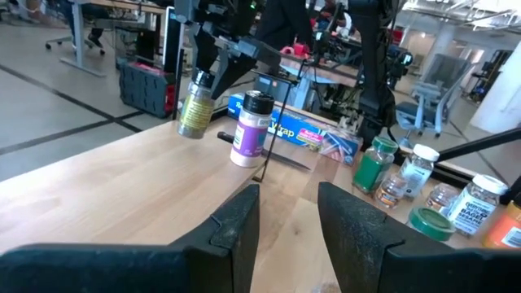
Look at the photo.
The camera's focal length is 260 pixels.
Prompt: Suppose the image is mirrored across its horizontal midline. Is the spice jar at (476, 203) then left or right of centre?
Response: Right

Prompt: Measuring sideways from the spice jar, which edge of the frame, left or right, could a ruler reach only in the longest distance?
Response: Left

